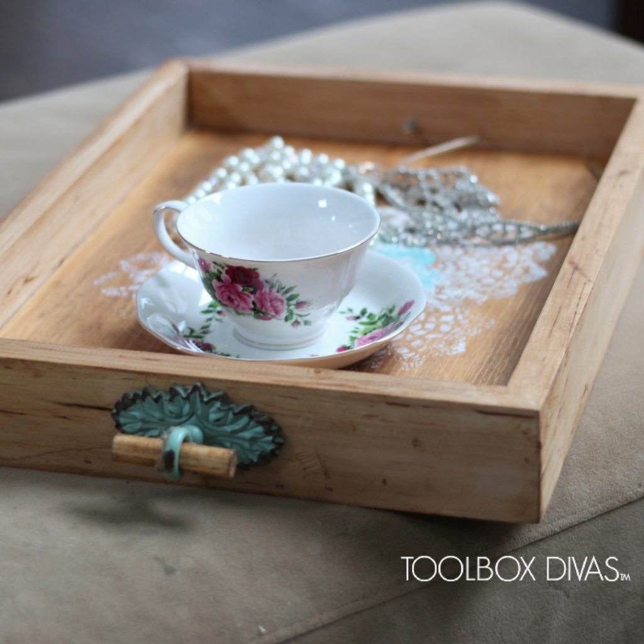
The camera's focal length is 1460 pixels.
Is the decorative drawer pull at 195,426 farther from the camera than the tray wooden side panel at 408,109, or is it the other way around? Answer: tray wooden side panel
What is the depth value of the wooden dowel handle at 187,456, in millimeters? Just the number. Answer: 621
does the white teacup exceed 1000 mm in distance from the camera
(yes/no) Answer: No.
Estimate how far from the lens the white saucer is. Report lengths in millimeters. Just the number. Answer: 696
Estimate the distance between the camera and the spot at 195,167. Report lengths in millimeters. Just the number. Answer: 933
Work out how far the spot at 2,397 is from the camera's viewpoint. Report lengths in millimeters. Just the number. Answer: 653
